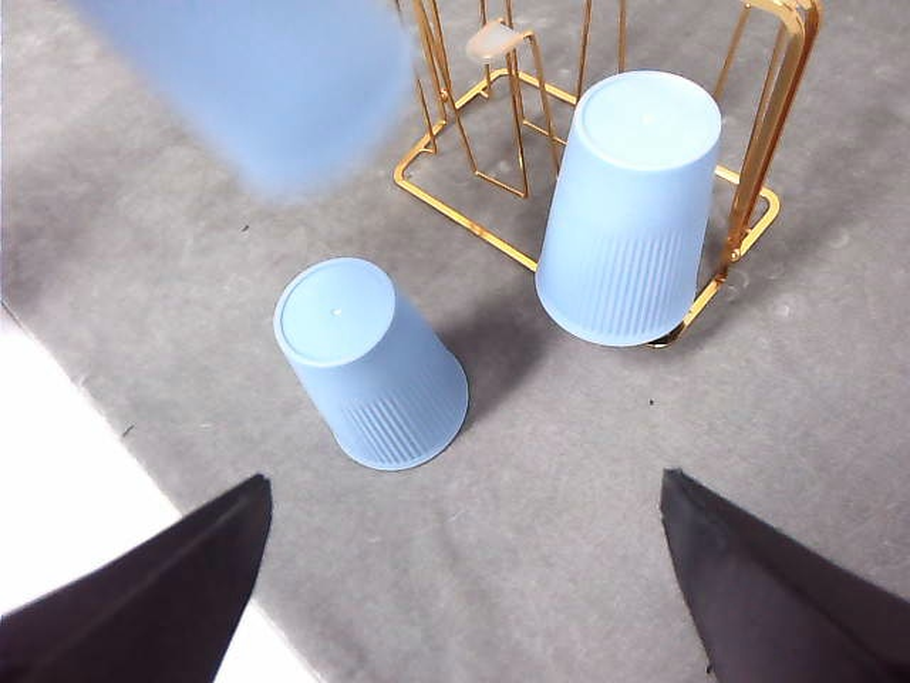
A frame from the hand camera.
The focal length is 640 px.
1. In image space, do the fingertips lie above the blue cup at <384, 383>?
no
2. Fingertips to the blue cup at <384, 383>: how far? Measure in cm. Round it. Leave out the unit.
17
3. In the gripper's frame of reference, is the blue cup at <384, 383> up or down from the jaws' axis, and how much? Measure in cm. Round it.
down 5
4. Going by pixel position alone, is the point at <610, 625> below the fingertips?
yes
